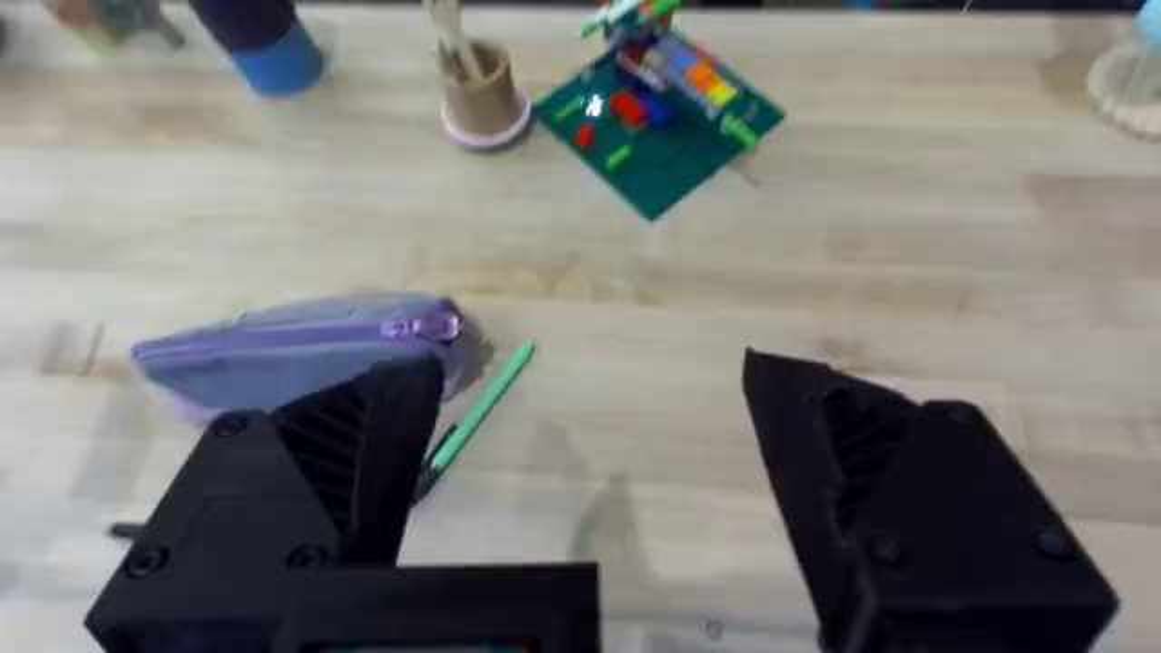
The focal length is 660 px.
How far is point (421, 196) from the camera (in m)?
0.568
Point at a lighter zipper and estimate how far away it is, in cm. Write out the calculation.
Pixel: (331, 332)
Edges: (137, 367), (474, 339)
Size in pixels = sqrt((474 - 137)^2 + (367 - 339)^2) = 338 px
Actual size ≈ 22.8 cm
Distance = focal length * actual size / size in pixels = 660 * 22.8 / 338 = 44.5 cm
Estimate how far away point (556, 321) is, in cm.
51.2
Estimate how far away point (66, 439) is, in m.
0.503
